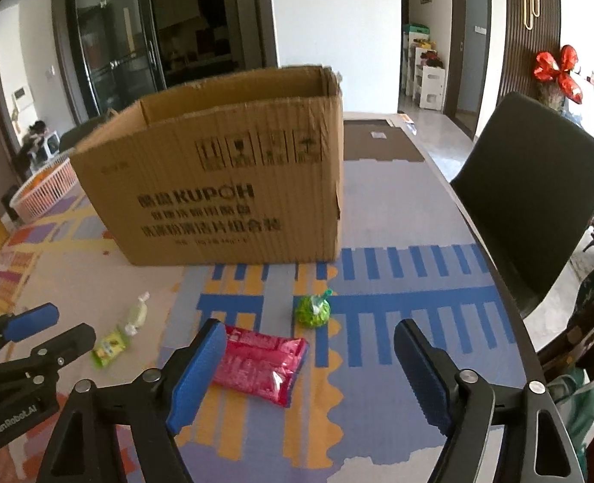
### Camera-wise, the red packet near (263, 364) or the candy near (136, 313), which is closer?
(a) the red packet
(b) the candy
a

### Camera-wise, the dark chair near (534, 205) or point (280, 333), which is closer?
(a) the dark chair near (534, 205)
(b) point (280, 333)
b

### Camera-wise, point (368, 398) or point (237, 217), which is closer?
(a) point (368, 398)
(b) point (237, 217)
a

### Camera-wise, the green packet near (108, 347) or point (132, 84), which is closer?
(a) point (132, 84)
(b) the green packet near (108, 347)
b

### Camera-wise, the lollipop near (313, 312) or point (92, 286), which is closer?
(a) point (92, 286)
(b) the lollipop near (313, 312)
b

